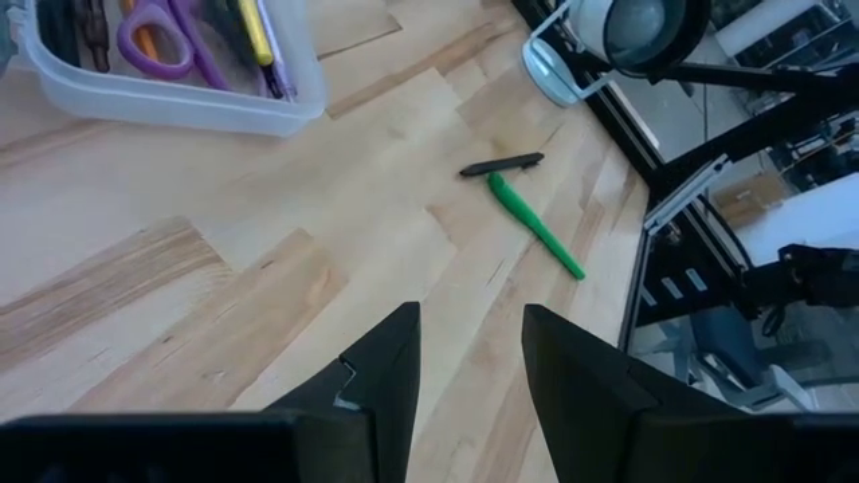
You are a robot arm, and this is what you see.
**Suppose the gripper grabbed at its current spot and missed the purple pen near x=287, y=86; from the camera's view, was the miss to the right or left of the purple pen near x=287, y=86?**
right

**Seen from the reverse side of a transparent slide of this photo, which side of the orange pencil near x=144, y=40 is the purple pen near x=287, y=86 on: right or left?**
left

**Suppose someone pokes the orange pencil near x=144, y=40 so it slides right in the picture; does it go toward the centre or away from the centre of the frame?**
toward the centre

